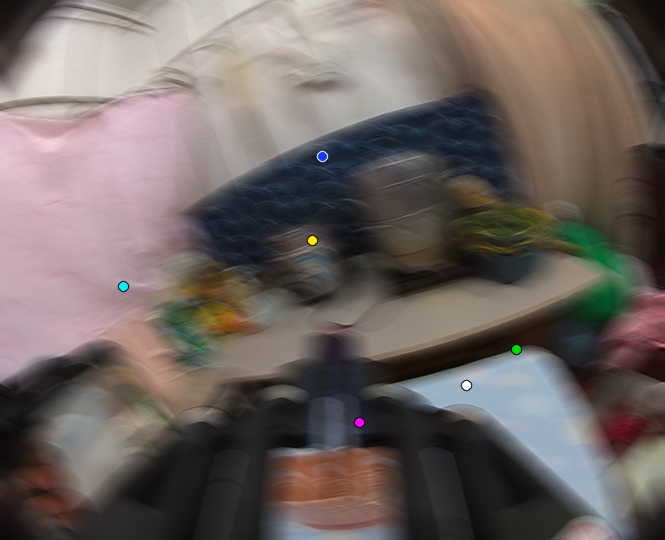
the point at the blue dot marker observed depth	927 millimetres
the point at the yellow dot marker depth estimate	803 millimetres
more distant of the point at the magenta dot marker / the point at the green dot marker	The point at the green dot marker
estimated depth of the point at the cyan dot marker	692 millimetres
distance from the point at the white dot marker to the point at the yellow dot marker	599 millimetres
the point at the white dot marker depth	401 millimetres
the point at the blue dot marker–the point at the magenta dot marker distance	1008 millimetres
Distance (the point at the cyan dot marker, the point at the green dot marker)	1323 millimetres
